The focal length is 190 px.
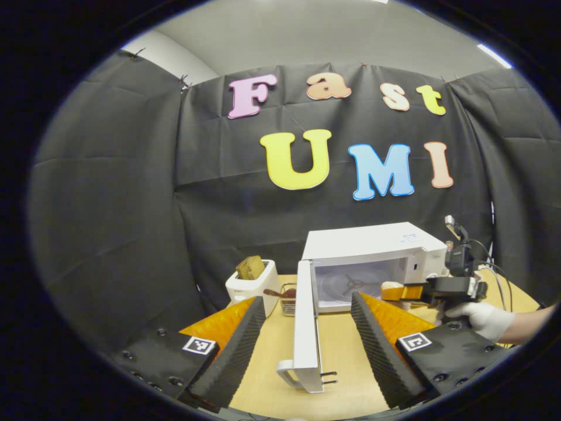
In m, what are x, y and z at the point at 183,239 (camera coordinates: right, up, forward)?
(-0.504, -0.162, 0.856)

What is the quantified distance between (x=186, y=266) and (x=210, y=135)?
31.12 inches

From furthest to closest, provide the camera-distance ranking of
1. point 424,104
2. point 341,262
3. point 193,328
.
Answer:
point 424,104 > point 341,262 > point 193,328

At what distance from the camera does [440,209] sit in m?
0.794

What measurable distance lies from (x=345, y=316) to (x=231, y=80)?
1.505 meters

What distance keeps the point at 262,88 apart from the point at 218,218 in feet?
2.885

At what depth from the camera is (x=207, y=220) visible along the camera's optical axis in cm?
90.7

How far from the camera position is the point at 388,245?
0.473 m

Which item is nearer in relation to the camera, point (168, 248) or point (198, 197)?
point (168, 248)

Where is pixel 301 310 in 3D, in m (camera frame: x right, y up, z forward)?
(0.032, -0.202, 0.288)

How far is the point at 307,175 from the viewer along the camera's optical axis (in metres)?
0.886

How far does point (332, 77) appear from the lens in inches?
32.74

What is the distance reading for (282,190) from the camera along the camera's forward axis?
2.938ft

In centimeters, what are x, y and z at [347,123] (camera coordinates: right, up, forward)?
(34.1, 53.1, 84.9)

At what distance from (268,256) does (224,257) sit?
0.781ft

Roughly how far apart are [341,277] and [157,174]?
0.989m

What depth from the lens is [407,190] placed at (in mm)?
836

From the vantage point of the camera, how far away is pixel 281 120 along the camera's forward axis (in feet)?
2.892

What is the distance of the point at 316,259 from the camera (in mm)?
482

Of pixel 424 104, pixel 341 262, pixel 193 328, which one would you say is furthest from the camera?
pixel 424 104

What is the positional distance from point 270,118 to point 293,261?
85.5cm

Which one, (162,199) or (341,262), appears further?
(162,199)

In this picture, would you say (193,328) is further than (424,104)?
No
